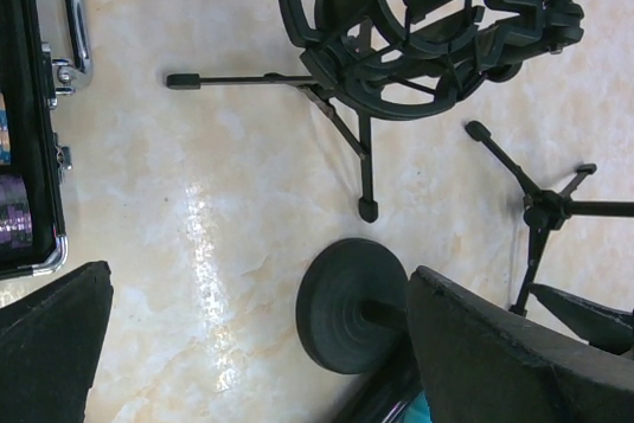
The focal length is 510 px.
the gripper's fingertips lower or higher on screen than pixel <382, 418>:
Higher
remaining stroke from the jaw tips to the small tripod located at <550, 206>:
24.2 cm
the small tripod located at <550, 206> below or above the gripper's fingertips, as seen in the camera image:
Above
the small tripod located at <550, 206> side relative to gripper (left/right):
Right
